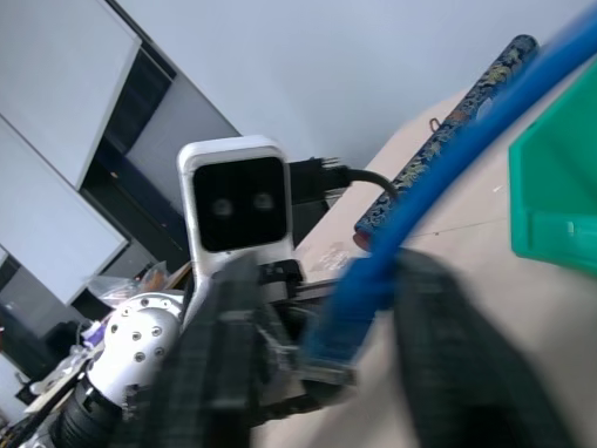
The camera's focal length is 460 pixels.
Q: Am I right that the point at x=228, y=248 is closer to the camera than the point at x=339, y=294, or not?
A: No
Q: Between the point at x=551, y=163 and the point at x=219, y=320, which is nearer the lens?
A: The point at x=219, y=320
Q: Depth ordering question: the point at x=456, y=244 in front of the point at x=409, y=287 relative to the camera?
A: No
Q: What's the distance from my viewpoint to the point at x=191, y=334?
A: 7.4 cm
